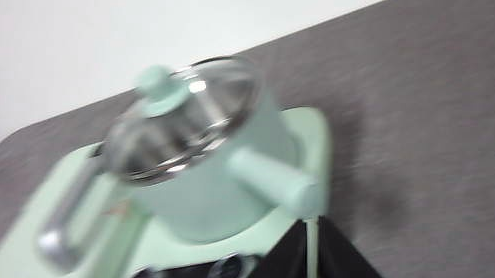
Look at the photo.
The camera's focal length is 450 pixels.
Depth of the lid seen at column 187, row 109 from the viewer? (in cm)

39.4 centimetres

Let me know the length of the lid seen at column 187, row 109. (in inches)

5.9 inches

